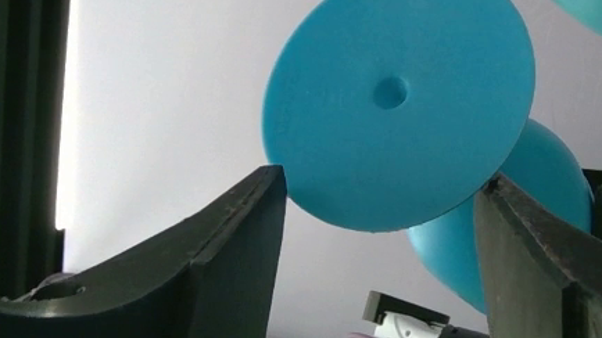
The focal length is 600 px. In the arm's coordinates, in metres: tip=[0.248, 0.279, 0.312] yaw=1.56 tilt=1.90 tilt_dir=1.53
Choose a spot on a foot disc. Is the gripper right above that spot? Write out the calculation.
Foot disc: pixel (397, 96)
Spot straight below the gripper: right of the picture
Offset right in the picture ~ 0.011 m, ignoring height (the point only appears left of the landing spot because of the viewpoint)
Offset up in the picture ~ -0.020 m
Picture right, in the arm's axes = (cos(yaw), sin(yaw)) = (cos(1.56), sin(1.56)) = (0.011, 1.000)
Picture up, in the arm's axes = (-sin(yaw), cos(yaw)) = (-1.000, 0.011)
Move = offset right * picture right + offset up * picture up = 0.011 * (0.011, 1.000) + (-0.020) * (-1.000, 0.011) = (0.020, 0.011) m
Target = tip + move = (0.248, 0.279) + (0.020, 0.011) = (0.268, 0.290) m
Distance to move = sqrt(0.020**2 + 0.011**2) = 0.023 m
Lined up (within 0.02 m)? 0.023 >= 0.02, so no
